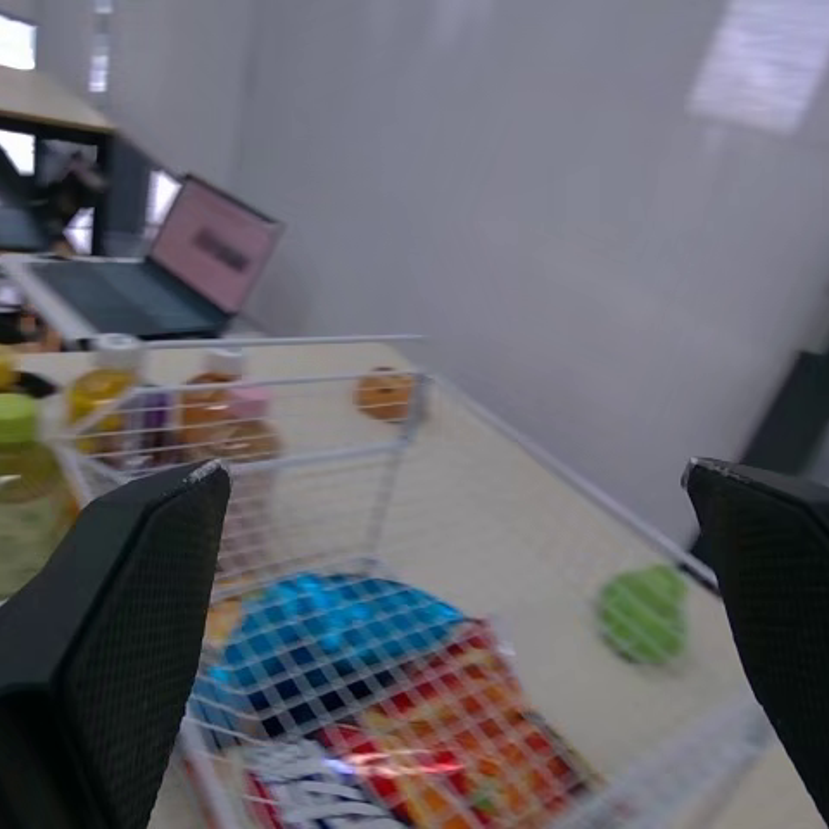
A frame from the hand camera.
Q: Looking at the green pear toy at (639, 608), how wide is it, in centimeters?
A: About 6.7 cm.
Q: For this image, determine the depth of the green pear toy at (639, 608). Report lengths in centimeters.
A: About 53.3 cm.
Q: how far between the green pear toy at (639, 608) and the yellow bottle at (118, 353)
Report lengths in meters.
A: About 0.440 m.
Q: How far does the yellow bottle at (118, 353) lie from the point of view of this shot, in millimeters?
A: About 478 mm.
